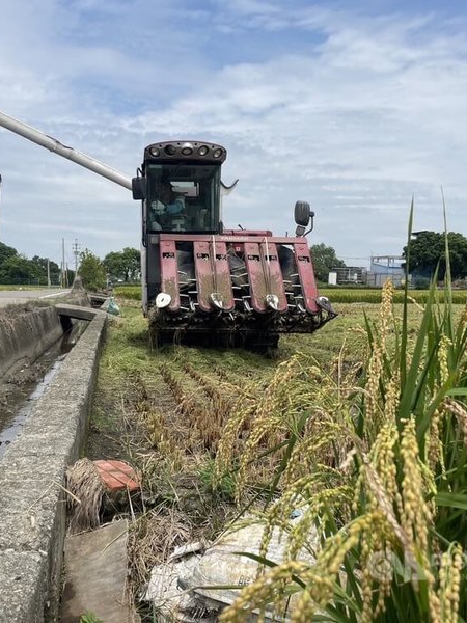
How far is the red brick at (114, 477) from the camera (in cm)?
288.1
